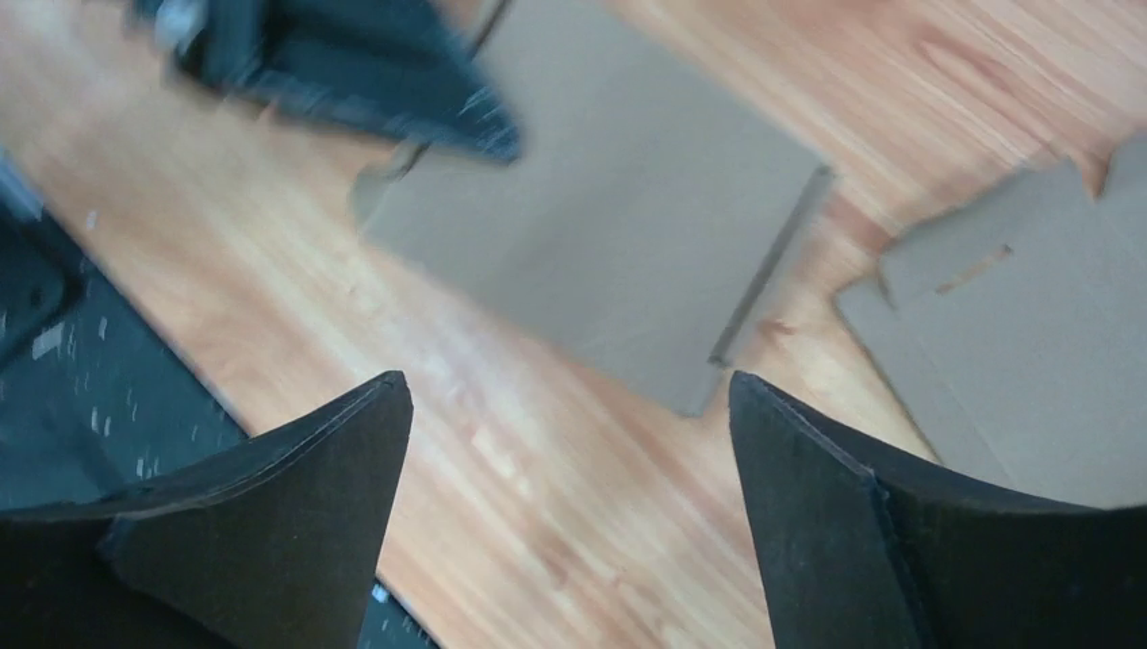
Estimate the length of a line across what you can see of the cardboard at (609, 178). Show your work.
Actual size ≈ 10.9 cm
Edges: (523, 328), (678, 61)
Apparent size = √((678 − 523)² + (328 − 61)²) = 309 px
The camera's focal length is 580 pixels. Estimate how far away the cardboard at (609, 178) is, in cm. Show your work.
Distance from the camera = focal length × actual size ÷ apparent size = 580 × 10.9 ÷ 309 = 20.5 cm
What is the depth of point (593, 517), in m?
0.256
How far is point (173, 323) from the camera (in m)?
0.279
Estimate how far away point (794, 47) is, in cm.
28.0
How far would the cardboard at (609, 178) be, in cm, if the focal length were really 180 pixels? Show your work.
Distance from the camera = focal length × actual size ÷ apparent size = 180 × 10.9 ÷ 309 = 6.3 cm
